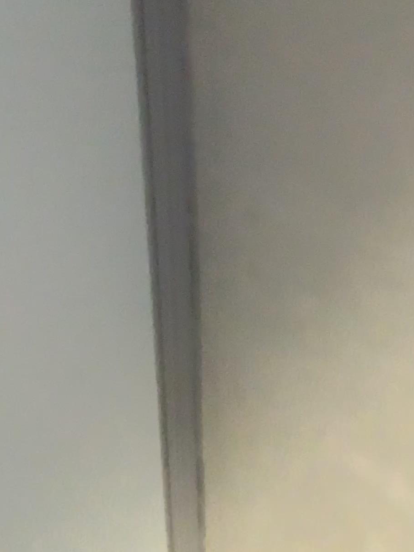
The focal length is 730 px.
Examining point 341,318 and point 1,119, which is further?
point 341,318

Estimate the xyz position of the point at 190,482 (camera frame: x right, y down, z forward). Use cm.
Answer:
(-2, 20, 73)

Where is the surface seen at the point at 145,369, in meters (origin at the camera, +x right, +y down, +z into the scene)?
(-0.05, 0.08, 0.62)

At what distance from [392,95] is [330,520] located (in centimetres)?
39

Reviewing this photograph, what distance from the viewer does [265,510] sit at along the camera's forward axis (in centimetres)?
71

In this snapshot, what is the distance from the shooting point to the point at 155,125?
0.51 m

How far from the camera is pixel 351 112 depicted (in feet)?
1.59

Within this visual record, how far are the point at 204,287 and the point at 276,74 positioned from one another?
211 millimetres

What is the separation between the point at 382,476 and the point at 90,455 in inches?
9.1

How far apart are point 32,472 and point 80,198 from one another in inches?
7.5

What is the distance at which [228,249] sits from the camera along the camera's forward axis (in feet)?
2.02

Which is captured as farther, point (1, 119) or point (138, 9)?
point (138, 9)

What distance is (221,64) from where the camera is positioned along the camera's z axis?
542mm

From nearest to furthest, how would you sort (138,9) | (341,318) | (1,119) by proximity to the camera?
(1,119), (138,9), (341,318)

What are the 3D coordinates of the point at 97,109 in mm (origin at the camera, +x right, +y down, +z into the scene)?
(-70, -107, 465)

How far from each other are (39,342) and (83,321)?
4 centimetres

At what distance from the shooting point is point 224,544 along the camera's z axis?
787 mm

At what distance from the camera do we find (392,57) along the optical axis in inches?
17.6

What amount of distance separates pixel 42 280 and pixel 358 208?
0.22 meters

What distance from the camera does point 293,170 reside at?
1.77ft

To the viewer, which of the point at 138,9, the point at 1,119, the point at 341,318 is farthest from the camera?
the point at 341,318

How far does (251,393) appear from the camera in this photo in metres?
0.66
